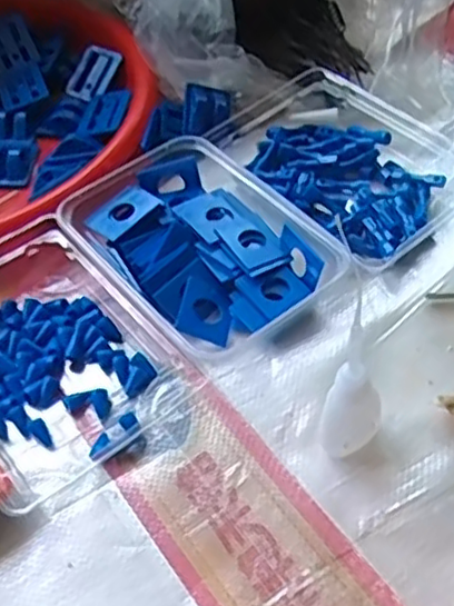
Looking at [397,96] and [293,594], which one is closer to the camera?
[293,594]

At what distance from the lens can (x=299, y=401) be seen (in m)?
0.40

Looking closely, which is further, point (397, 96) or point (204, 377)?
point (397, 96)

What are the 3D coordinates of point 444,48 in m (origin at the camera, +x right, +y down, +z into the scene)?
(0.174, -0.204, 0.580)

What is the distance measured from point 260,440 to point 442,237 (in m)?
0.19

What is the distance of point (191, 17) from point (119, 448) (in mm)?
331

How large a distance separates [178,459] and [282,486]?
2.30 inches

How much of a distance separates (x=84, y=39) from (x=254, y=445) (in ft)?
1.31

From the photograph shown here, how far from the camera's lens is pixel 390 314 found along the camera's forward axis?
1.423ft

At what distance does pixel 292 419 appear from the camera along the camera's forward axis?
39.6 centimetres

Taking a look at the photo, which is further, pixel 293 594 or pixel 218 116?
pixel 218 116

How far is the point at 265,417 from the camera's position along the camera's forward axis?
39.9 centimetres

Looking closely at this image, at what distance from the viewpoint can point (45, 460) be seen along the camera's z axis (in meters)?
0.40

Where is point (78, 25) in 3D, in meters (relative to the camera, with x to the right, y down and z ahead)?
(-0.121, -0.228, 0.626)

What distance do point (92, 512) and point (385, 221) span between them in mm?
253

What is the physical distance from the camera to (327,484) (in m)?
0.37

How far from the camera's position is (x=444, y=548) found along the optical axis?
1.109 ft

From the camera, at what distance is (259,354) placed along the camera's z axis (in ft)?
1.40

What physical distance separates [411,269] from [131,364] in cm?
18.7

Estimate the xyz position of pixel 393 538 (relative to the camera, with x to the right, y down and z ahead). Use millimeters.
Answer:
(81, 115, 344)

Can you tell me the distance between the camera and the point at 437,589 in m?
0.33

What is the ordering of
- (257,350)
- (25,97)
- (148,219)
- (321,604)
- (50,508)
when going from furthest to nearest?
(25,97) → (148,219) → (257,350) → (50,508) → (321,604)

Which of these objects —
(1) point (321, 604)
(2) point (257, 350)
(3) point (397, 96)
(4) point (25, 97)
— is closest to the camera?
(1) point (321, 604)
